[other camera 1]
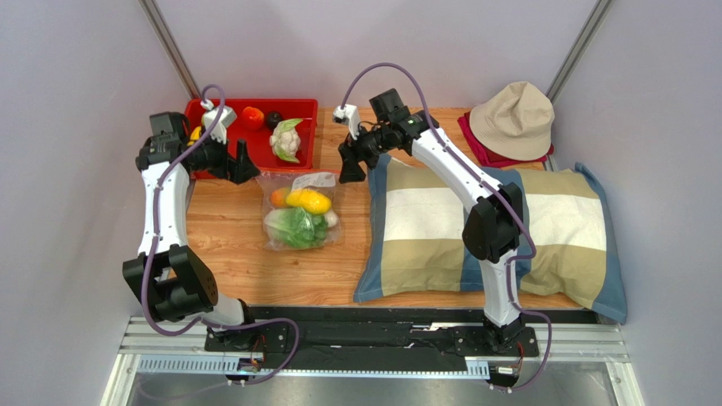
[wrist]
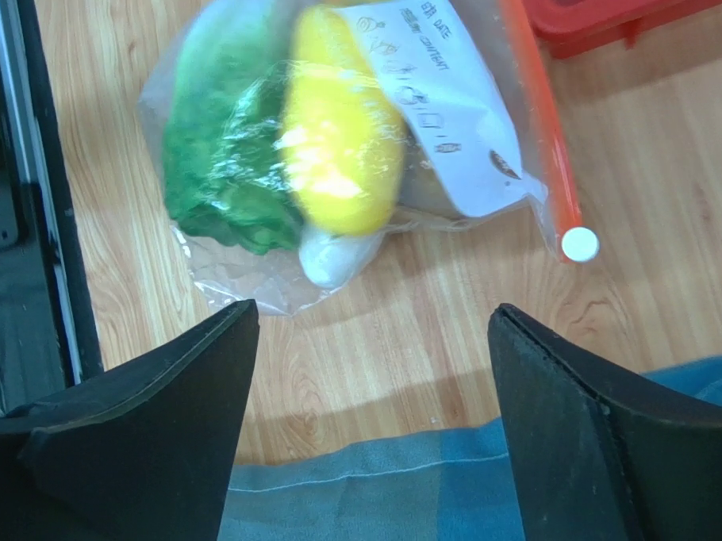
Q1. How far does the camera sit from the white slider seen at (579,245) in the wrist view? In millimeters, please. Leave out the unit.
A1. 223

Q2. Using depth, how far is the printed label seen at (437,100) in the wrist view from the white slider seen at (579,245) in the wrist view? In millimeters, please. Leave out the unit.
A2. 91

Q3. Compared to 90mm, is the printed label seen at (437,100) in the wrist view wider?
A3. No

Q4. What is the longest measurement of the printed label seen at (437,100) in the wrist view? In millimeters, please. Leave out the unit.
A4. 116

